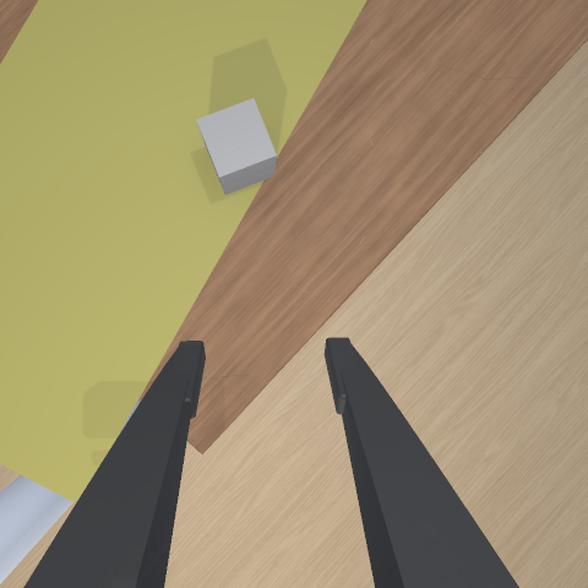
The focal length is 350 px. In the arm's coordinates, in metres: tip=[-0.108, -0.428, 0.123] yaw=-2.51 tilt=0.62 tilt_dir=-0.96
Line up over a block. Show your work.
Block: pixel (238, 146)
Spot straight below the gripper: (260, 311)
Error right in the picture ≈ -0.015 m
Error up in the picture ≈ 0.131 m
Picture right, in the arm's axes = (cos(yaw), sin(yaw)) = (cos(-2.51), sin(-2.51)) = (-0.807, -0.590)
Picture up, in the arm's axes = (-sin(yaw), cos(yaw)) = (0.590, -0.807)
Move = error right × picture right + error up × picture up = -0.015 × (-0.807, -0.590) + 0.131 × (0.590, -0.807) = (0.089, -0.097) m
New position = tip + move = (-0.108, -0.428) + (0.089, -0.097) = (-0.019, -0.525) m
Distance to move = √(0.089² + (-0.097)²) = 0.132 m
Lined up to begin with (within 0.02 m)? 0.132 ≥ 0.02, so no
